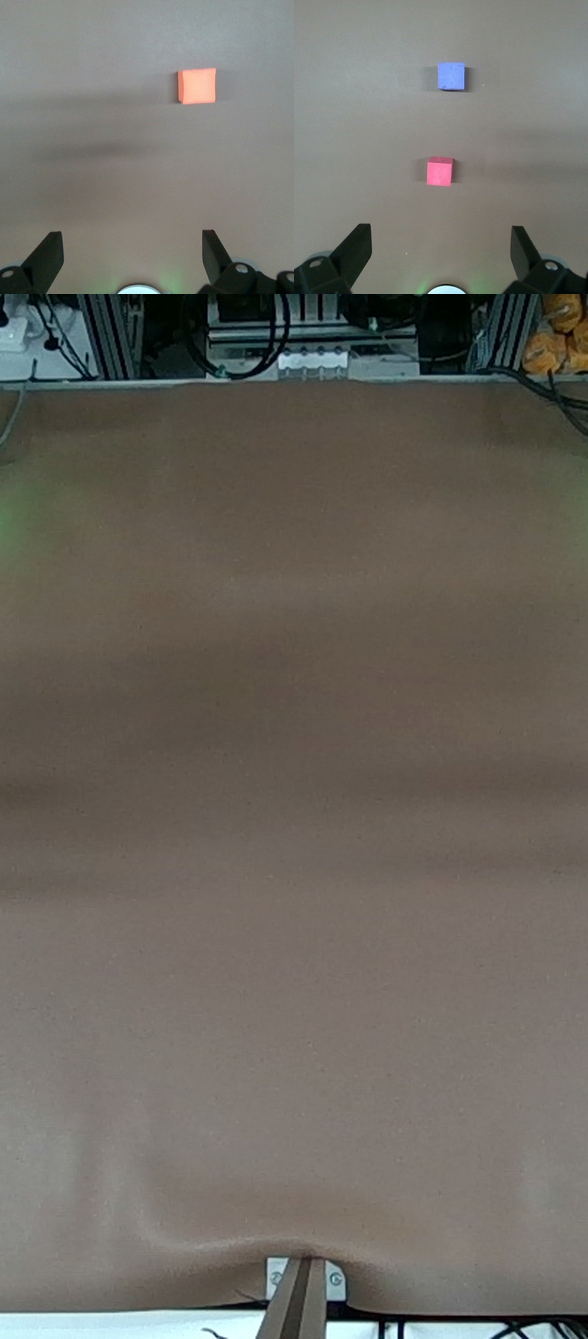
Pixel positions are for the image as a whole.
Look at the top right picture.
Please report the left/right offset of the red block at (439, 171) from the gripper.
a) 31 millimeters right
b) 31 millimeters left
b

fingertips to the purple block at (451, 76), forward component along the gripper's axis only?
a) 731 millimeters
b) 1336 millimeters
c) 219 millimeters
d) 400 millimeters
d

